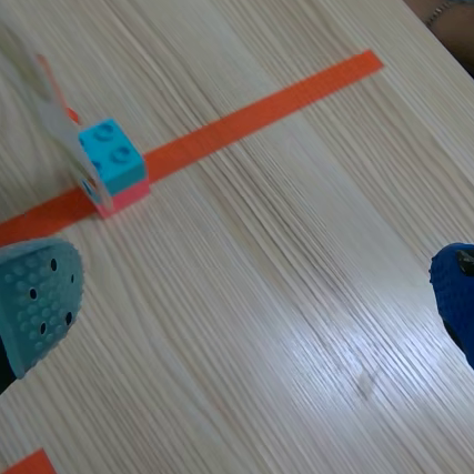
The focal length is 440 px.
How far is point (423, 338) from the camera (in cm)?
27.1
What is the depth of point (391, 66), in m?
0.342
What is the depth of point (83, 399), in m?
0.220
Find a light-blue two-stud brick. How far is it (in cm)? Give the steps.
Position in the image: (119, 163)
Endpoints: (95, 124), (131, 185)
Apparent size = √((131 − 95)² + (185 − 124)²) = 71 px
Real size ≈ 3.8 cm
Distance from the camera = focal length × real size ÷ apparent size = 440 × 3.8 ÷ 71 = 23.5 cm
